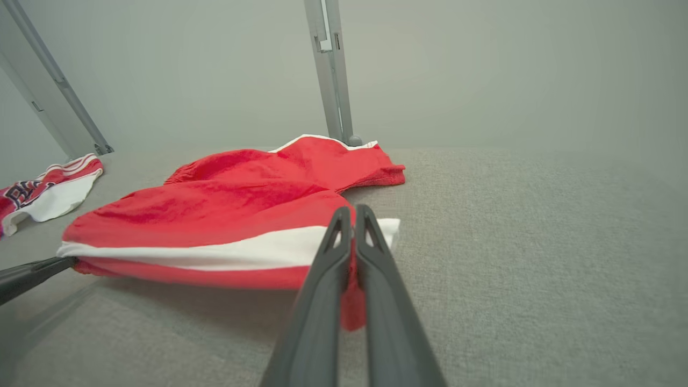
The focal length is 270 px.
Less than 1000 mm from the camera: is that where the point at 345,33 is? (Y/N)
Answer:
Y.
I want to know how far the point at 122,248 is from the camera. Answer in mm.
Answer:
206 mm.
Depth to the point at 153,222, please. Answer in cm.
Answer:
25.6 cm.
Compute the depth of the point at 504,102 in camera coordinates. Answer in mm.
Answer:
619 mm.
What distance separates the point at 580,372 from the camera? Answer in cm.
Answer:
15.3 cm.
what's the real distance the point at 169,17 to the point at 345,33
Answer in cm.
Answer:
49.1 cm.
